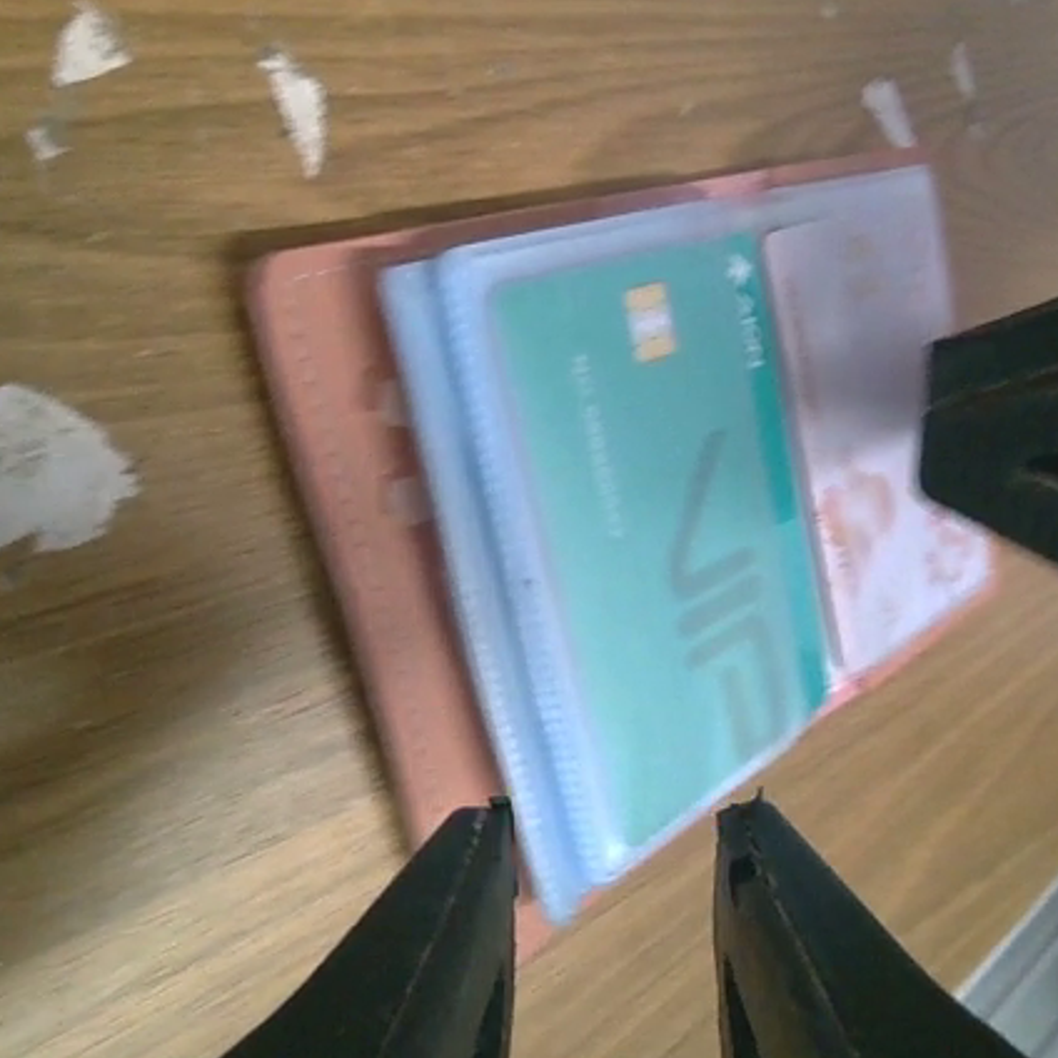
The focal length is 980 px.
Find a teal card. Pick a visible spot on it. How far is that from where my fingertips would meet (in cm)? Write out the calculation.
Where the fingertips would meet: pixel (615, 868), depth ≈ 9.5 cm
Teal card: pixel (637, 358), depth ≈ 14.5 cm
Ahead = object depth - fingertip depth = 14.5 - 9.5 = 5.0 cm
Right of the fingertips ≈ 0.4 cm
Down from the fingertips ≈ -5.8 cm
Total distance = √(ahead² + right² + down²) = √(5.0² + 0.4² + (-5.8)²) = 7.7 cm
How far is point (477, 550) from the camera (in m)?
0.131
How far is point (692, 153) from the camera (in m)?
0.170
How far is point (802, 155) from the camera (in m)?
0.190
